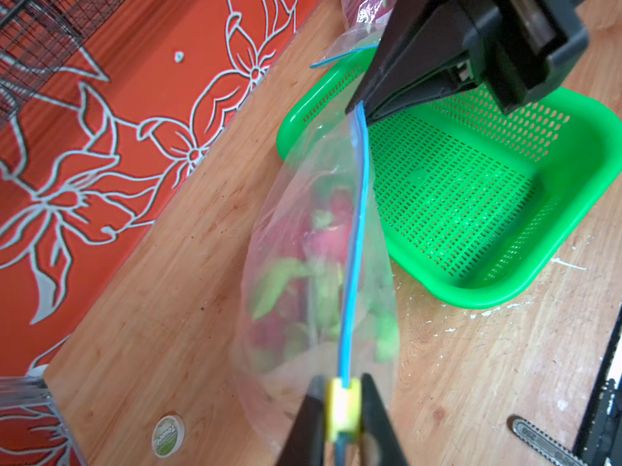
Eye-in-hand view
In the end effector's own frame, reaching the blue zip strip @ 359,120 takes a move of 1.1 cm to the right, 7.4 cm up and 9.2 cm forward.
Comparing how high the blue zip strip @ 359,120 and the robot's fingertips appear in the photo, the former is higher.
